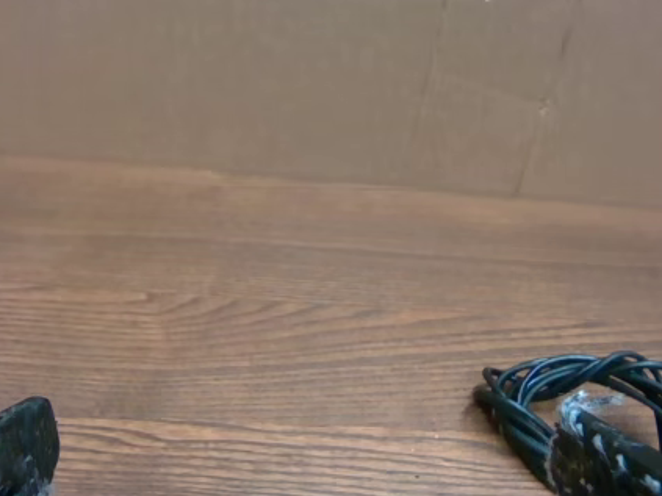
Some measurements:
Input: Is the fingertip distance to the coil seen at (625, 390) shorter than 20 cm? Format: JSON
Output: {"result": false}
